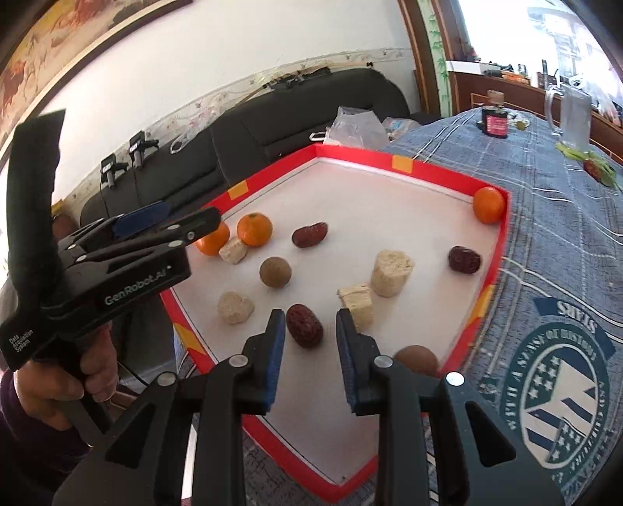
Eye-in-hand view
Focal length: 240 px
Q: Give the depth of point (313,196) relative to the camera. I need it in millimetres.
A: 258mm
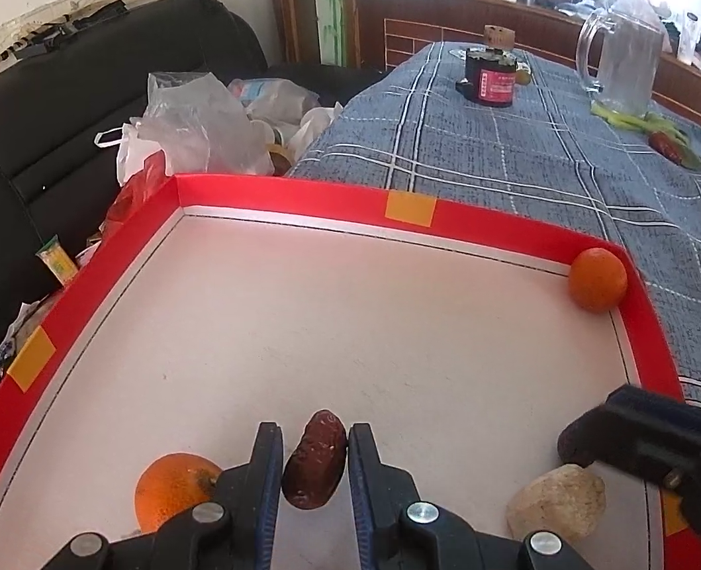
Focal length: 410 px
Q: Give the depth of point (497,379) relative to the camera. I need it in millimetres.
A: 158mm
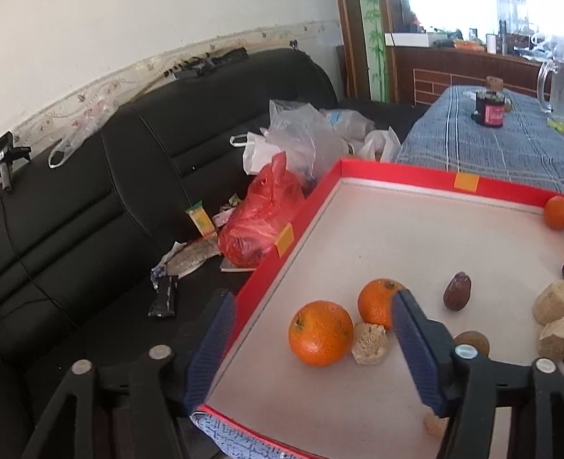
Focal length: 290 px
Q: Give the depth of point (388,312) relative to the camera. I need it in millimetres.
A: 148mm
